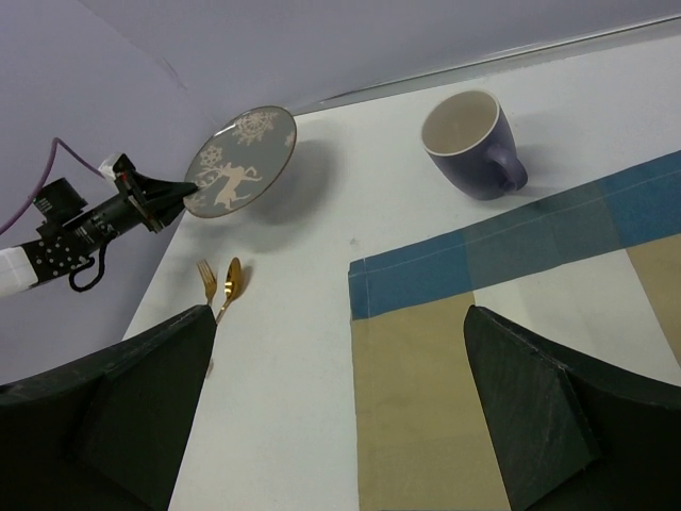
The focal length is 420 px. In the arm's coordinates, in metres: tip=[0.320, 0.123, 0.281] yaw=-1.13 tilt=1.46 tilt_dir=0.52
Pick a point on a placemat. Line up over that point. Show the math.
Placemat: at (578, 265)
Going straight down, the gripper lands at: (529, 433)
Error right in the image ≈ 0.075 m
Error up in the image ≈ 0.134 m
Image right, in the arm's axes = (cos(yaw), sin(yaw)) = (cos(-1.13), sin(-1.13)) = (0.427, -0.904)
Image up, in the arm's axes = (-sin(yaw), cos(yaw)) = (0.904, 0.427)
Move = error right × image right + error up × image up = 0.075 × (0.427, -0.904) + 0.134 × (0.904, 0.427) = (0.153, -0.011) m
Goal = tip + move = (0.320, 0.123) + (0.153, -0.011) = (0.473, 0.112) m
Distance to move = √(0.153² + (-0.011)²) = 0.153 m
Lined up before moving (within 0.02 m)? 0.153 ≥ 0.02, so no
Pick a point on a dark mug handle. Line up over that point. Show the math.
Dark mug handle: at (514, 170)
Going straight down, the gripper lands at: (529, 433)
Error right in the image ≈ 0.054 m (measured in the arm's xy plane; from this camera angle, the point appears left of the landing spot)
Error up in the image ≈ 0.203 m
Image right, in the arm's axes = (cos(yaw), sin(yaw)) = (cos(-1.13), sin(-1.13)) = (0.427, -0.904)
Image up, in the arm's axes = (-sin(yaw), cos(yaw)) = (0.904, 0.427)
Move = error right × image right + error up × image up = 0.054 × (0.427, -0.904) + 0.203 × (0.904, 0.427) = (0.207, 0.038) m
Goal = tip + move = (0.320, 0.123) + (0.207, 0.038) = (0.527, 0.161) m
Distance to move = √(0.207² + 0.038²) = 0.210 m
Lined up before moving (within 0.02 m)? 0.210 ≥ 0.02, so no
